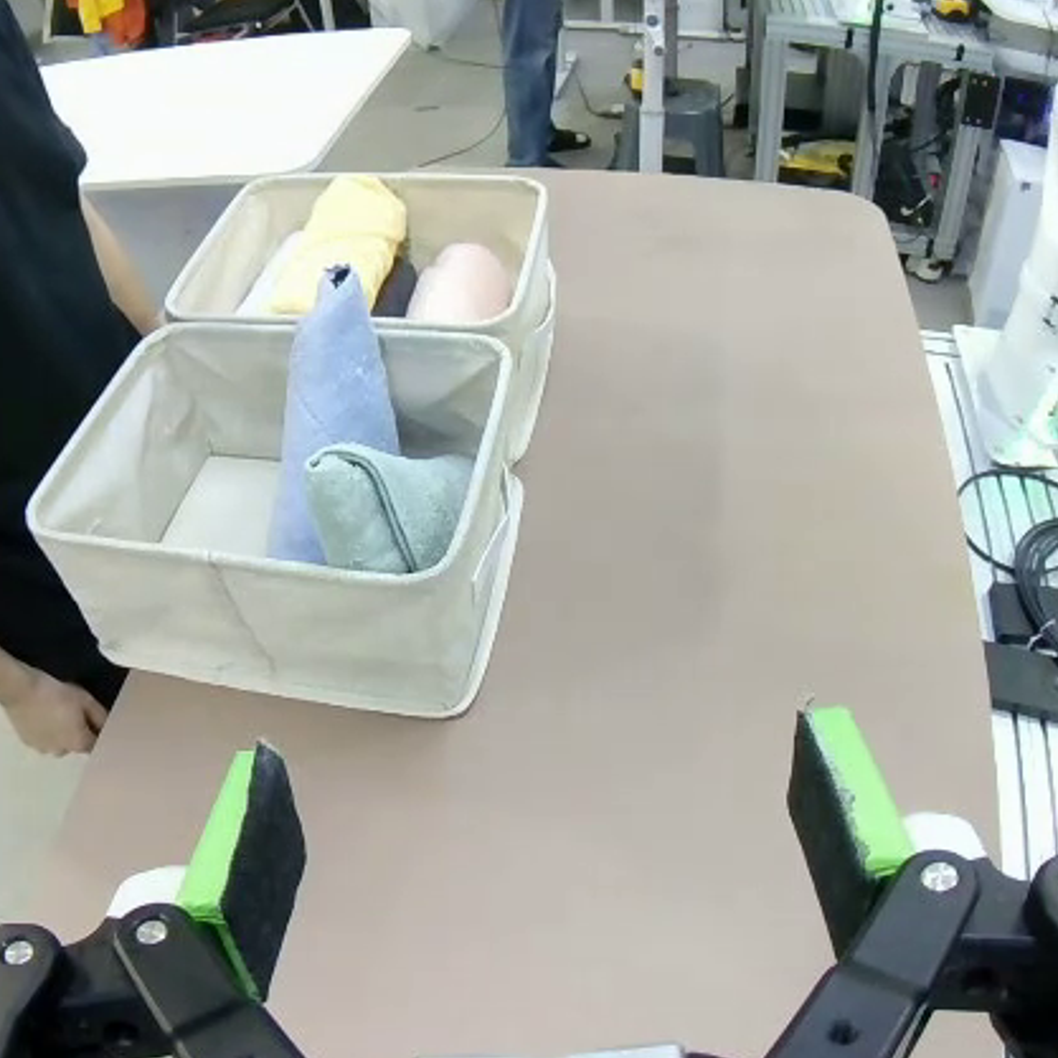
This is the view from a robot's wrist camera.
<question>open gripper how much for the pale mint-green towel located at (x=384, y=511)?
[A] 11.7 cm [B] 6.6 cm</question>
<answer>[B]</answer>
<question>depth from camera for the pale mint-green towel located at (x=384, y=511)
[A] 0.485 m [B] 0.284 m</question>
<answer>[A]</answer>
